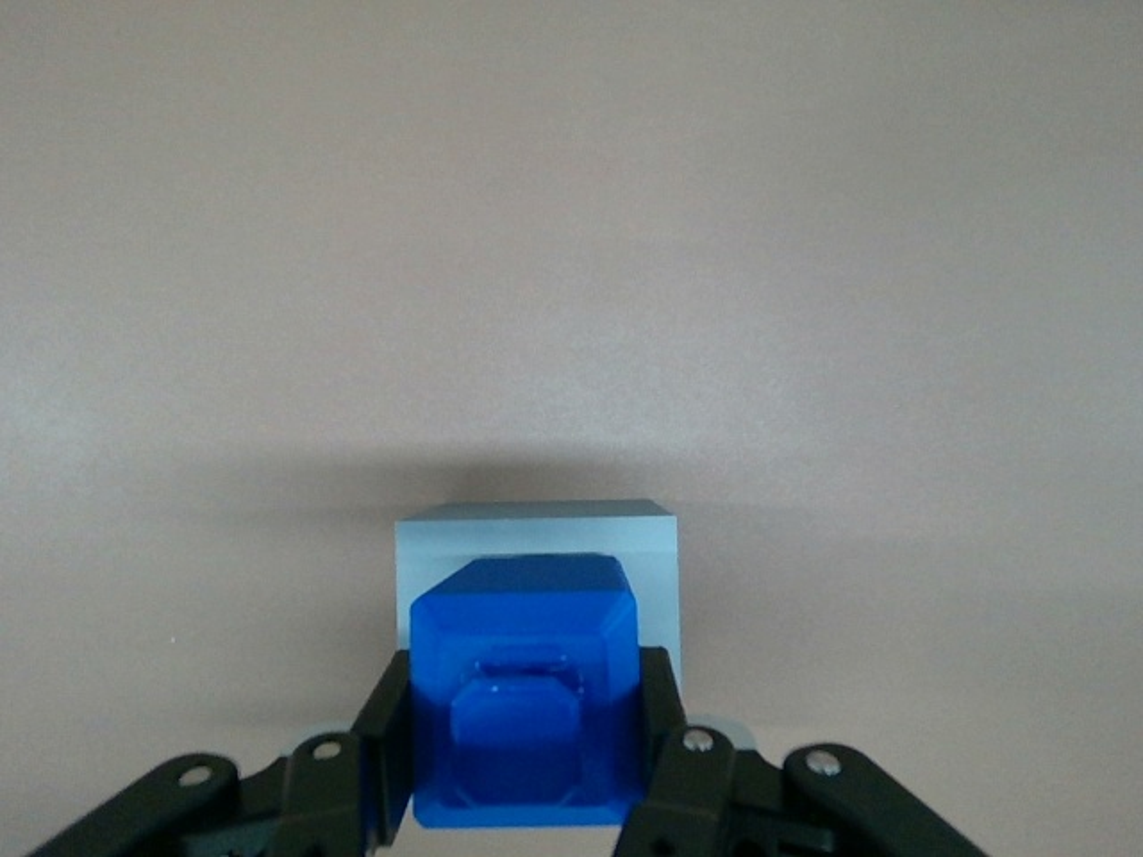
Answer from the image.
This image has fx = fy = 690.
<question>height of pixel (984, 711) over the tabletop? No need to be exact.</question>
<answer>It's 0 centimeters up.</answer>
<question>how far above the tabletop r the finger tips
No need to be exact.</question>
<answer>I'd estimate 14 centimeters.</answer>
